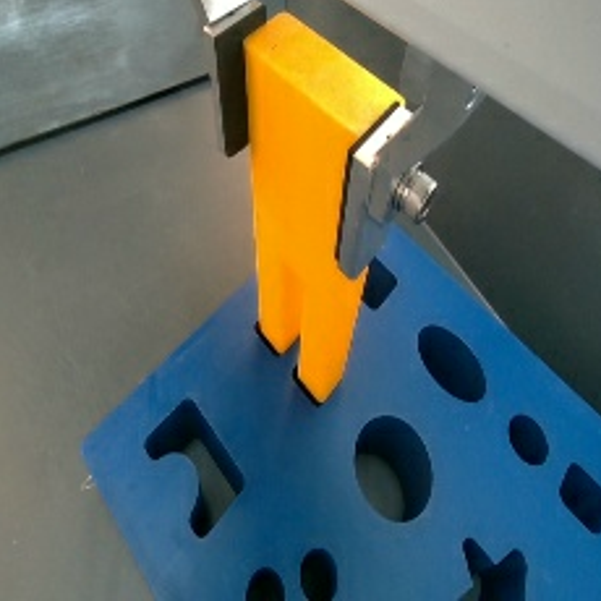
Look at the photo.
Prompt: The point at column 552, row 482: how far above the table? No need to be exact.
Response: 5 cm

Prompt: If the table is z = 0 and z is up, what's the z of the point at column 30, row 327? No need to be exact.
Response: 0 cm

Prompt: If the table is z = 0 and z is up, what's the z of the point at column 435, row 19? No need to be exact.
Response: 24 cm

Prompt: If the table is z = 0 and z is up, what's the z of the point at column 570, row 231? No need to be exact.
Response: 7 cm

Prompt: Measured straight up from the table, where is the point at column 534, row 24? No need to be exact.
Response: 24 cm

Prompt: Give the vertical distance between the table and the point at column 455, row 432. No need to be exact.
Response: 5 cm

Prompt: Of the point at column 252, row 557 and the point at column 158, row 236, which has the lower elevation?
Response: The point at column 158, row 236

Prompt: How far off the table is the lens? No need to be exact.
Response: 27 cm

